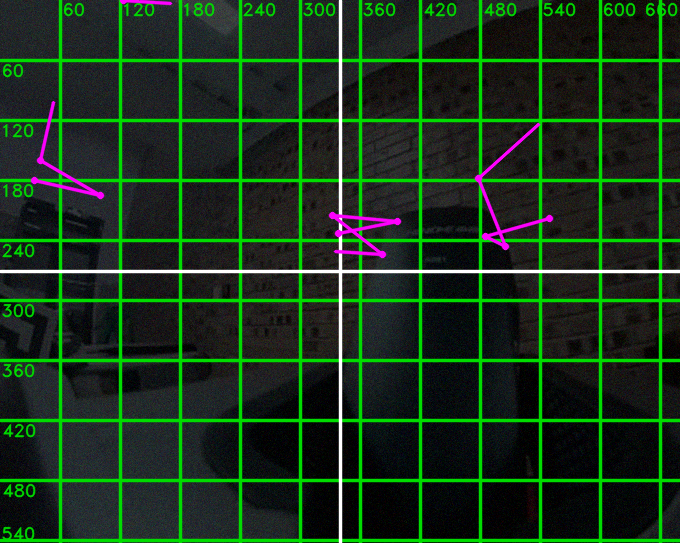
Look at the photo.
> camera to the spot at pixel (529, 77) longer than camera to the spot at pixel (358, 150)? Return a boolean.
False
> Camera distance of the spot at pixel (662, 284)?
Maybe 0.405 m.
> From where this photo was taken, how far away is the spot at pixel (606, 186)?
0.518 m from the camera.
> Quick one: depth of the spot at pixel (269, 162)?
1.717 m or so.
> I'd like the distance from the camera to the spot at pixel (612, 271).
Estimated at 0.508 m.
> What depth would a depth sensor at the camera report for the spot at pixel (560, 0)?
Estimated at 0.570 m.
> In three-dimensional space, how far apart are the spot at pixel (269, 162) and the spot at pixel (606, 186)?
1.760 m
